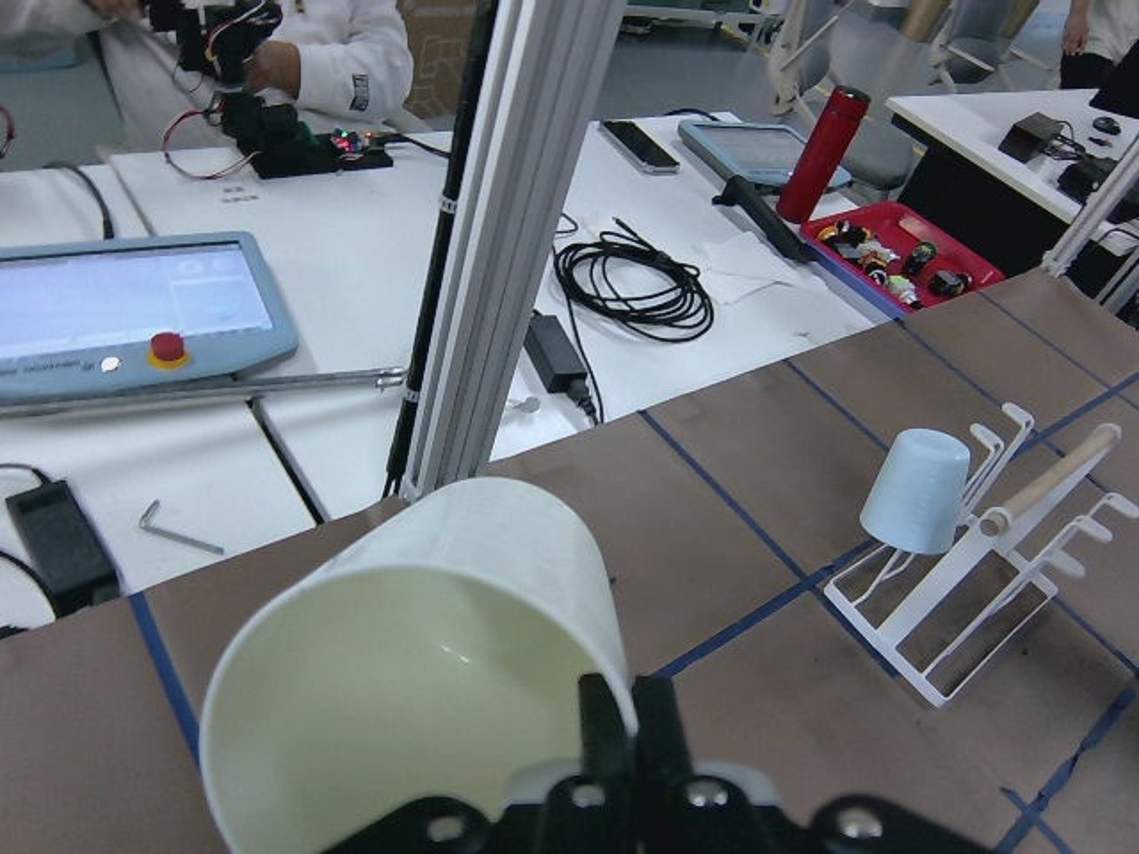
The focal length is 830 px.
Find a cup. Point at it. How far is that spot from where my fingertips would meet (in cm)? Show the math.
Where the fingertips would meet: at (638, 726), depth ≈ 16.0 cm
Cup: at (912, 507), depth ≈ 66.7 cm
Forward = object depth - fingertip depth = 66.7 - 16.0 = 50.7 cm
Right of the fingertips ≈ 26.1 cm
Down from the fingertips ≈ 0.5 cm
Straight-line distance = √(forward² + right² + down²) = √(50.7² + 26.1² + 0.5²) = 57.0 cm
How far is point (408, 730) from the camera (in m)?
0.188
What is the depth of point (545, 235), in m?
0.534
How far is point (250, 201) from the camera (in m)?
1.058
